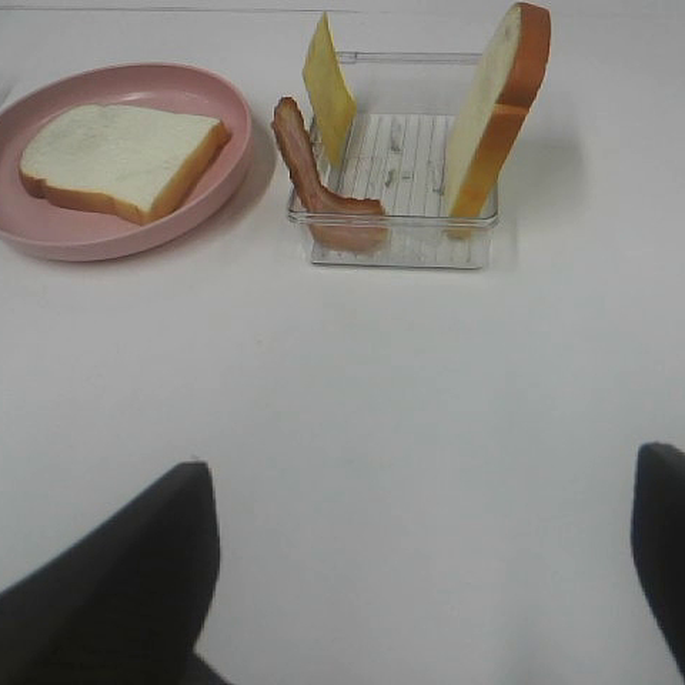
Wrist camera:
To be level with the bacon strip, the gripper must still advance 34 cm.
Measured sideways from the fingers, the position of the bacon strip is 3 cm left.
